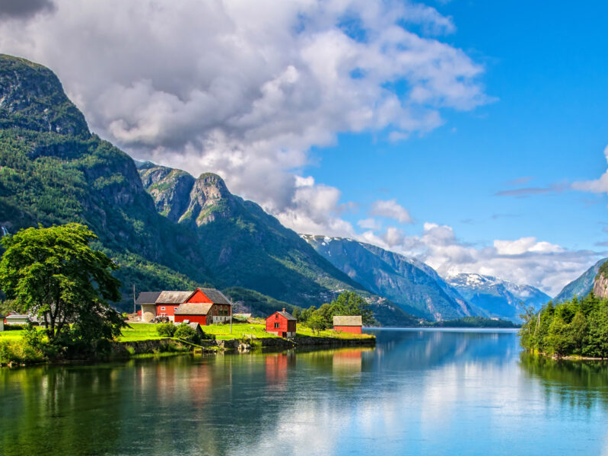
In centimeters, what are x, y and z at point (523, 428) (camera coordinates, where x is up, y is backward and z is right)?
(-1221, -3584, 1334)

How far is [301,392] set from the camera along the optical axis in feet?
160

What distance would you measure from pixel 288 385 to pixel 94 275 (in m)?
35.5

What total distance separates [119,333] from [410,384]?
3849 centimetres

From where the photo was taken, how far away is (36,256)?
6972cm

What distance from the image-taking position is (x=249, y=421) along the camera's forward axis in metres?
35.6

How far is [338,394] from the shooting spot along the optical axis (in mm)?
48263

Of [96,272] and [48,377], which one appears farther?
[96,272]

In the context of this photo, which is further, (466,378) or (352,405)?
(466,378)

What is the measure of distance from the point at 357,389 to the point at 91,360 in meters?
36.9

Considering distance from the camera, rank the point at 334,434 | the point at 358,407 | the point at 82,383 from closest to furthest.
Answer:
the point at 334,434 → the point at 358,407 → the point at 82,383

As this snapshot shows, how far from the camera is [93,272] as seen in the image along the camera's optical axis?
74411mm

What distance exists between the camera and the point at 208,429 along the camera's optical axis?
107 feet

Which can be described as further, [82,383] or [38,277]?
[38,277]

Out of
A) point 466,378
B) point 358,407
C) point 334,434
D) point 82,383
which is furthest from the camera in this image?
point 466,378

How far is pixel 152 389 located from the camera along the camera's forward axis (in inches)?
1863

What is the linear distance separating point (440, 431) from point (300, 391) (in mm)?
16863

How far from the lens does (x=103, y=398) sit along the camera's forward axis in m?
42.2

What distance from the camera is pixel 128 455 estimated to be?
2689cm

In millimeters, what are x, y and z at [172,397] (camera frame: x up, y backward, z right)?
(-12769, -43656, -9960)

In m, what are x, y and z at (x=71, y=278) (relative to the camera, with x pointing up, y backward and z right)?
(-6.11, -69.87, -28.26)

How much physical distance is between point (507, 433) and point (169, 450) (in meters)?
19.5

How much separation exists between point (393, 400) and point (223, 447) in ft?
68.4
